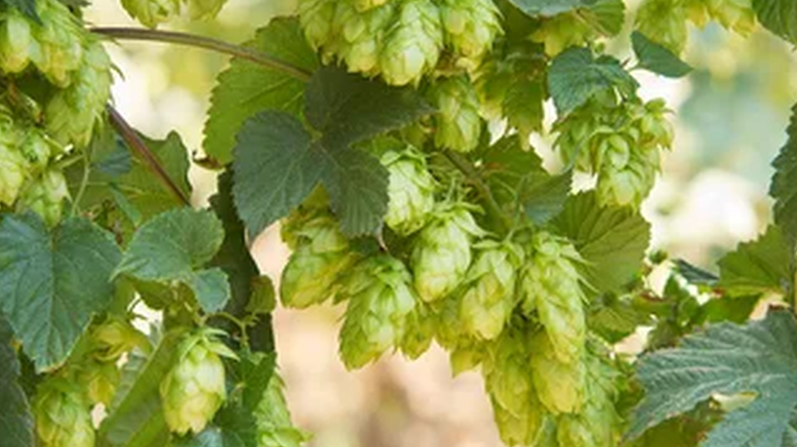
What's the physical length of the hop cone located at 376,310? Reply in plain English.
Answer:
Maybe 1.4 inches.
To pick up the hop cone located at 376,310, how wide is it across? Reply in plain English.
Answer:
Approximately 0.8 inches.
Compute the depth of the thin branch located at 203,43 in camera coordinates. Reply in plain English.
Answer:
Its depth is about 35.6 inches.
Where along the depth axis is the hop cone located at 376,310, counting from the camera? Reply in plain English.
Answer:
33.5 inches from the camera.
How long is the green hop cone located at 555,293, measured along its longest visible side? Reply in plain English.
Answer:
It comes to about 1.6 inches.
Camera-to-green hop cone located at 555,293 range? Reply in plain English.
Answer:
Approximately 33.8 inches.
